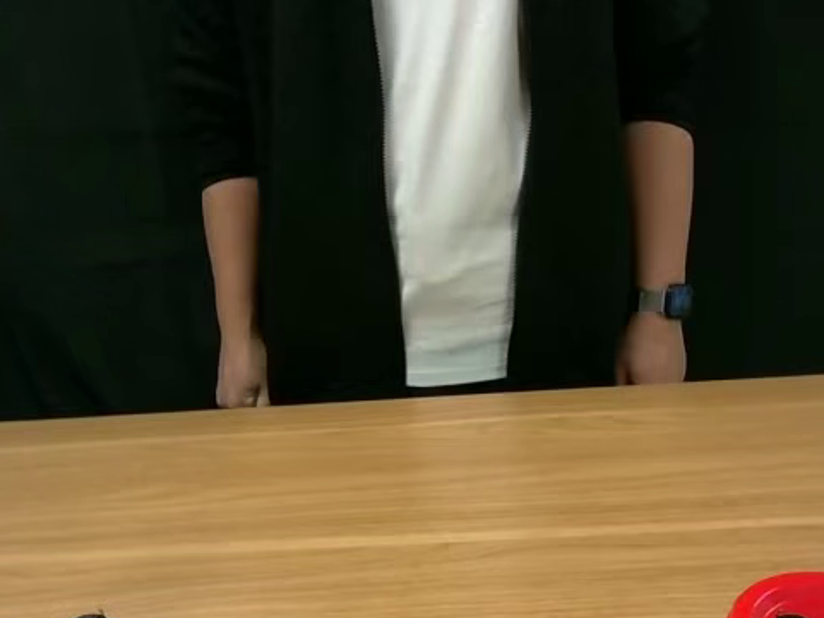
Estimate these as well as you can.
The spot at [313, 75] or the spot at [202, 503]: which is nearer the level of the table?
spot at [202, 503]
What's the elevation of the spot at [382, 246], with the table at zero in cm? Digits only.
14.2
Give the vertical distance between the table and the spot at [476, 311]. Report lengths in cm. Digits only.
7.0
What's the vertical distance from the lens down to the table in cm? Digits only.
25.5
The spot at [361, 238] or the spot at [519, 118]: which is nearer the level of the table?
spot at [361, 238]
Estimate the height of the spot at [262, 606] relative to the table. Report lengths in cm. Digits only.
0.0
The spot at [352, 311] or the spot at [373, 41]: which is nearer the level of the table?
spot at [352, 311]
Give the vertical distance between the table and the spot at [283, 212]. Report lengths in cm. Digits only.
18.1
